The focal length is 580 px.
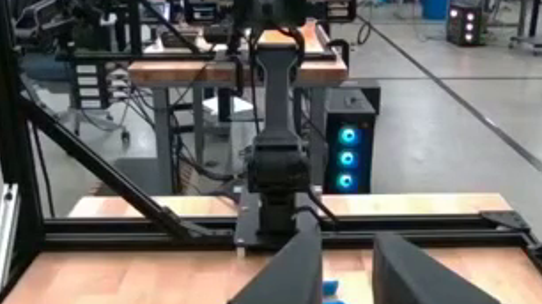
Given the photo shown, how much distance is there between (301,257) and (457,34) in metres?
6.179

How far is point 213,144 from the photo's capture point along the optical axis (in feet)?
11.522

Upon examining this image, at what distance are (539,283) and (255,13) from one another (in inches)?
20.47

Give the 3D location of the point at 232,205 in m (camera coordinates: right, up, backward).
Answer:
(-0.063, -0.092, -0.978)

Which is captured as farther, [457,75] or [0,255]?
[457,75]

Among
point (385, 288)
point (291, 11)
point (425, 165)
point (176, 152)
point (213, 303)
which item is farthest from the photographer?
point (425, 165)

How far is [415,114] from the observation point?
14.089ft

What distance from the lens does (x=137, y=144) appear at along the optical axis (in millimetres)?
3695

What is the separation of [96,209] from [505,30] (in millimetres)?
6037

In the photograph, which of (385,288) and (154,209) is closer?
(385,288)

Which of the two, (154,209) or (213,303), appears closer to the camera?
(213,303)

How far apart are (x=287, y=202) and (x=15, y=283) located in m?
0.388

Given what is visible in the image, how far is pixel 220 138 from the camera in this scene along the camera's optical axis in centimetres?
354.9

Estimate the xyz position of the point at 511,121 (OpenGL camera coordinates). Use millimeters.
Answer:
(1754, 226, -4104)

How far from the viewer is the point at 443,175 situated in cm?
320.7

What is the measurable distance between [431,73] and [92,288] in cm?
475.4

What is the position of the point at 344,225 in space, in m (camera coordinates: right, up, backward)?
(0.114, -0.113, -0.877)

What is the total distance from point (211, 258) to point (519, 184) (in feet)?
8.871

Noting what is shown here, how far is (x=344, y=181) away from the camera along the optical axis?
8.417ft

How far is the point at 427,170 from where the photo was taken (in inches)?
129.53

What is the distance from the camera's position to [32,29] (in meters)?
1.875

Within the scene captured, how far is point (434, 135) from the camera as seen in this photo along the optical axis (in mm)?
3833

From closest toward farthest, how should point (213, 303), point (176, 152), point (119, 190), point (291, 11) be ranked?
point (291, 11) → point (213, 303) → point (119, 190) → point (176, 152)
